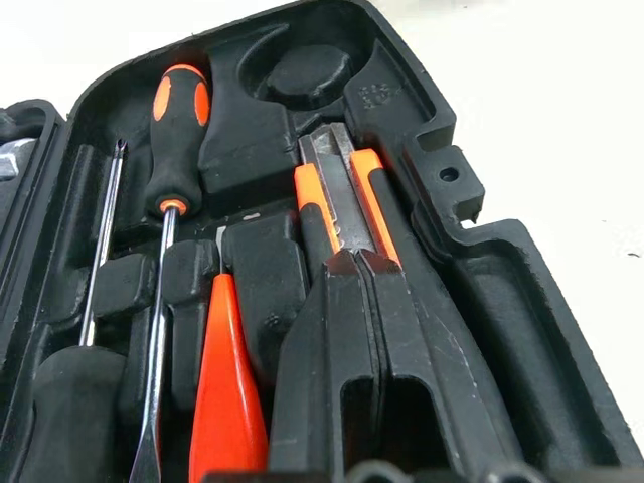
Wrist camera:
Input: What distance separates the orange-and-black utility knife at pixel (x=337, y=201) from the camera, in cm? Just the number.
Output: 12.3
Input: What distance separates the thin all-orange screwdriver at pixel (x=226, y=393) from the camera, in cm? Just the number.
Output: 9.4
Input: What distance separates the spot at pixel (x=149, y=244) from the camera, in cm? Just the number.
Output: 14.4
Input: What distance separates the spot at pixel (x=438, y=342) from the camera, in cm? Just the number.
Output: 6.5
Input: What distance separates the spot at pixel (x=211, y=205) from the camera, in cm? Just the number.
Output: 14.2
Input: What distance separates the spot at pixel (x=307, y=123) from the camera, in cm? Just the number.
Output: 14.7
